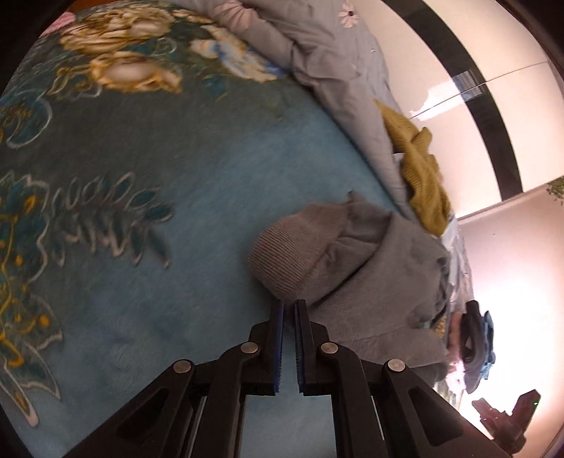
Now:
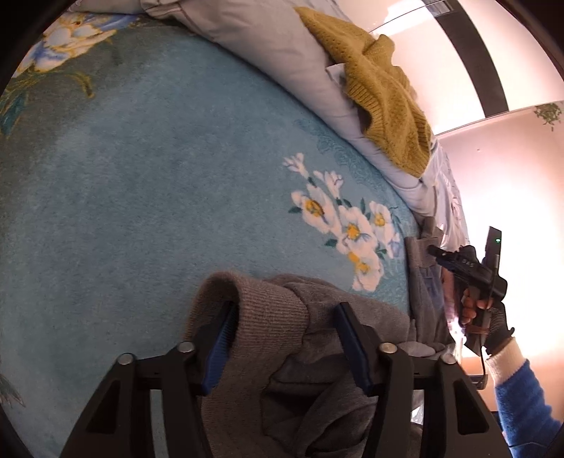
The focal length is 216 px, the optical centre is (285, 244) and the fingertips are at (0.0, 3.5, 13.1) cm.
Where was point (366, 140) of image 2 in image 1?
[409, 206]
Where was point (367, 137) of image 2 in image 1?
[410, 204]
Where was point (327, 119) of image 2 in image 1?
[388, 189]
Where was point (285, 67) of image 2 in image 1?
[372, 149]
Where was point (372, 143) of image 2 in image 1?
[413, 208]
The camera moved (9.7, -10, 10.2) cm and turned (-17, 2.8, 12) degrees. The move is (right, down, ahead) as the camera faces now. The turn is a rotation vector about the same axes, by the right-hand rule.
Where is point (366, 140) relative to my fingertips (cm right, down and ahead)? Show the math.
Same point in image 1: (409, 206)
Lens distortion: noticeable, but triangulation still works here
Corrected for the turn = (409, 206) rotated by (17, -2.8, -12) degrees = (391, 109)
Parallax in y = 109 - 140 = -31 px
Pixels from centre = 109 - 244 = -135 px
Depth = (focal length * move down - pixels from centre * move ahead) / parallax = (216 * (-10) - (-135) * 10.2) / (-31) = (-2160 - (-1377)) / (-31) = -783 / (-31) = 25.3 cm
Right of the camera ~ 10.8 cm
Down from the camera ~ -14.2 cm
From the fingertips = (right, down, depth) - fingertips = (10.8, -14.2, 25.3) - (0.0, 3.5, 13.1) = (10.8, -17.7, 12.2) cm
Would closing now pinch that exact spot? no
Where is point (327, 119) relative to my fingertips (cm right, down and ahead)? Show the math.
Same point in image 1: (388, 189)
Lens distortion: too large to triangulate
Depth by eye ~ 24.2 cm
Right of the camera ~ 5.4 cm
Down from the camera ~ -16.2 cm
From the fingertips = (right, down, depth) - fingertips = (5.4, -16.2, 24.2) - (0.0, 3.5, 13.1) = (5.4, -19.7, 11.1) cm
Would closing now pinch that exact spot? no
